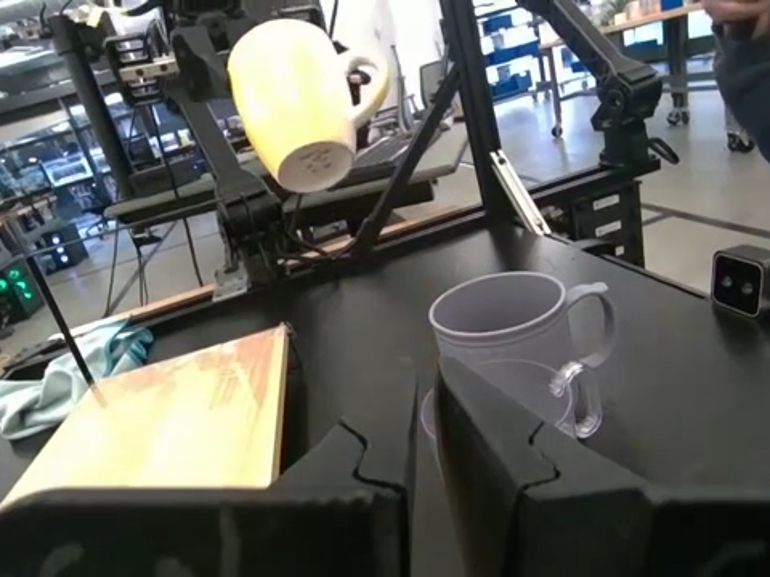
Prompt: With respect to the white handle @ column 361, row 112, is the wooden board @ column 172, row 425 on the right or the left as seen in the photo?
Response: left

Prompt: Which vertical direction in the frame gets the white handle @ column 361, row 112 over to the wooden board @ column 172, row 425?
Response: down

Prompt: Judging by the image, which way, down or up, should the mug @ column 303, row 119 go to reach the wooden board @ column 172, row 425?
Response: down

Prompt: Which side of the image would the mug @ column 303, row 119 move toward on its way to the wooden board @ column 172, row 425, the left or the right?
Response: left

